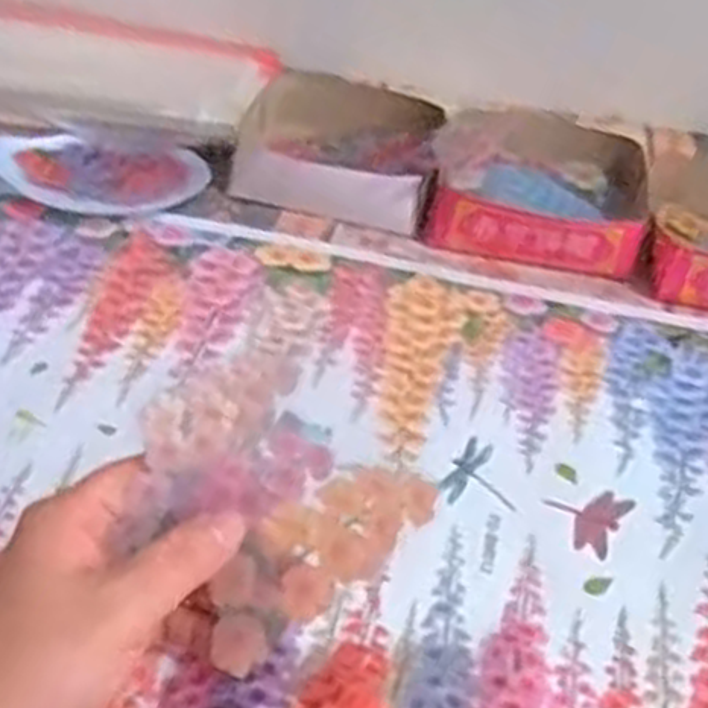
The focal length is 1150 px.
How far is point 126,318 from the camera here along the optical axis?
0.559m

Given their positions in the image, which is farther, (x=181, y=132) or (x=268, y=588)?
(x=181, y=132)

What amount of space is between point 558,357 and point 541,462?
3.10 inches

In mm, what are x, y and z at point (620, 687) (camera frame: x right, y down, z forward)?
(98, 123, 418)

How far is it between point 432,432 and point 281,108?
285mm

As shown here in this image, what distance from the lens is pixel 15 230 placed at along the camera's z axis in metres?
0.605

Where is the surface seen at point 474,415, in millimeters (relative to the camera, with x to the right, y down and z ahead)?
(56, 28, 531)

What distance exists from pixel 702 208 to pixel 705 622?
0.345 meters

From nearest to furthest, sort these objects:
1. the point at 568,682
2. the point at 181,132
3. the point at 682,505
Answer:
the point at 568,682 → the point at 682,505 → the point at 181,132

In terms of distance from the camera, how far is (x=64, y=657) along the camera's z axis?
1.108 ft

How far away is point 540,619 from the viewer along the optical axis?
438mm

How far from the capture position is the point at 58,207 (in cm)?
62.4

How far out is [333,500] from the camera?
0.376m

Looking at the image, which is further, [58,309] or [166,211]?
[166,211]

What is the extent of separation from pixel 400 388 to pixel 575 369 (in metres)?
0.090

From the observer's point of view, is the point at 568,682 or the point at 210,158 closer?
the point at 568,682

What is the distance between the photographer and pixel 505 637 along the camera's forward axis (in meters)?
0.427

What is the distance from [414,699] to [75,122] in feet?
1.476

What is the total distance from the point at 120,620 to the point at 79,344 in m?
0.220

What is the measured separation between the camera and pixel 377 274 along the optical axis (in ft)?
1.999

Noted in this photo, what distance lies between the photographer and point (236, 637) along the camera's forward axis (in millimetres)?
379

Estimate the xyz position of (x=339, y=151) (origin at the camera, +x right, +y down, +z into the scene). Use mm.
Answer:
(-9, -124, 714)

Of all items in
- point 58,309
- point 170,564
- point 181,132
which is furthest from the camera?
point 181,132
